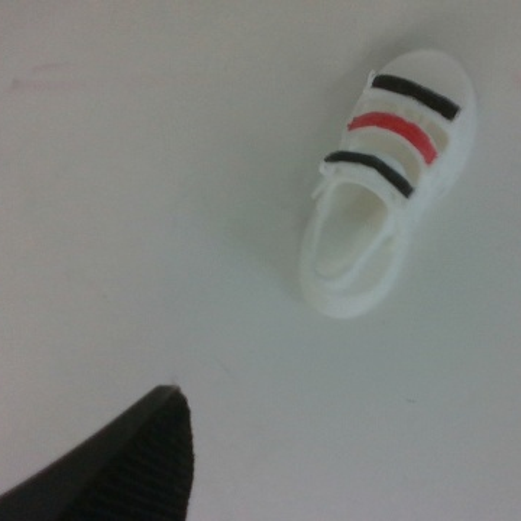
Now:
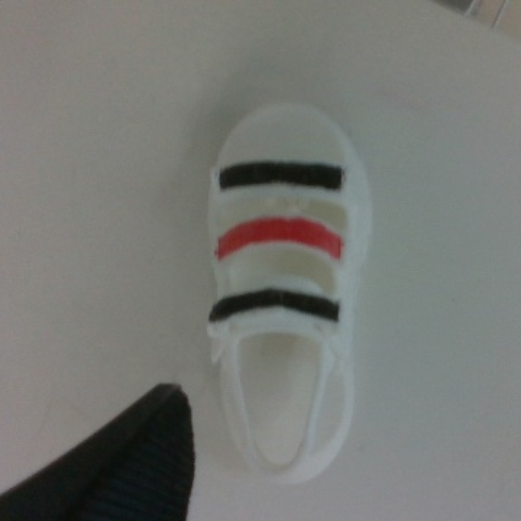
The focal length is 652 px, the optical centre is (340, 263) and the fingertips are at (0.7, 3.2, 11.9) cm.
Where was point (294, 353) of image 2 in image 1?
[367, 222]
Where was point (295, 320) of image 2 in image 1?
[381, 183]
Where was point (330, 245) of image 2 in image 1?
[427, 153]
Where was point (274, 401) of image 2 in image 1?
[339, 239]
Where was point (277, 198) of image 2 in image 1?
[406, 107]
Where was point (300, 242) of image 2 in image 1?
[407, 139]
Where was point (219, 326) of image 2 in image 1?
[328, 166]
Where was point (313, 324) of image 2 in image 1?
[391, 192]
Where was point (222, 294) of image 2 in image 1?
[340, 149]
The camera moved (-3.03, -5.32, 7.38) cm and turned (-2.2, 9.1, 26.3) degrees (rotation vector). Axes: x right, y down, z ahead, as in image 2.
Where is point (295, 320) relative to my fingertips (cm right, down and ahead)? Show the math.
In image 1: (381, 183)
Lens distortion: small
Corrected for the turn = (381, 183) rotated by (2.2, -9.1, -26.3) degrees = (235, 171)
Shift in y = 171 - 320 = -149 px
Pixels from centre = 171 - 263 = -92 px
Depth = (focal length × move down - pixels from centre × move ahead) / shift = (652 × (-5.32) - (-92) × 7.38) / (-149) = (-3468.64 - (-678.96)) / (-149) = -2789.68 / (-149) = 18.7 cm
Right of the camera = (x - centre x) × depth / focal length = (295 - 340) × 18.7 / 652 = -1.3 cm
Down from the camera = (y - centre y) × depth / focal length = (320 - 263) × 18.7 / 652 = 1.6 cm
From the fingertips = (right, down, depth) - fingertips = (-1.3, 1.6, 18.7) - (0.7, 3.2, 11.9) = (-2.0, -1.6, 6.8) cm
Between the fingers? no
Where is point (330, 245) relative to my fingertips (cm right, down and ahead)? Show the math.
In image 1: (427, 153)
Lens distortion: small
Corrected for the turn = (427, 153) rotated by (2.2, -9.1, -26.3) degrees = (263, 124)
Shift in y = 124 - 245 = -121 px
Pixels from centre = 124 - 263 = -139 px
Depth = (focal length × move down - pixels from centre × move ahead) / shift = (652 × (-5.32) - (-139) × 7.38) / (-121) = (-3468.64 - (-1025.82)) / (-121) = -2442.82 / (-121) = 20.2 cm
Right of the camera = (x - centre x) × depth / focal length = (330 - 340) × 20.2 / 652 = -0.3 cm
Down from the camera = (y - centre y) × depth / focal length = (245 - 263) × 20.2 / 652 = -0.6 cm
From the fingertips = (right, down, depth) - fingertips = (-0.3, -0.6, 20.2) - (0.7, 3.2, 11.9) = (-1.0, -3.8, 8.3) cm
Between the fingers? no
